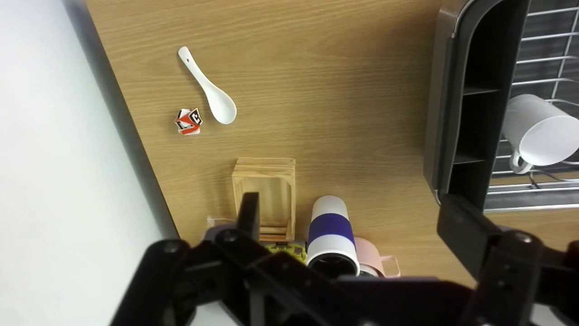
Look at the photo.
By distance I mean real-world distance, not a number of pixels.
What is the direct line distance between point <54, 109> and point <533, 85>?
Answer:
74.6 cm
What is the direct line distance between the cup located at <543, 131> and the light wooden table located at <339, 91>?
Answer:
28.6 cm
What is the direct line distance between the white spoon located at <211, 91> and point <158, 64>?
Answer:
9.5 cm
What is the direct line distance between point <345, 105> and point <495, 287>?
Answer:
50.4 cm
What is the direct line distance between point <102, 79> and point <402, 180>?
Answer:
61.7 cm
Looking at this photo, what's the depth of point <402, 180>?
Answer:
64.2 cm
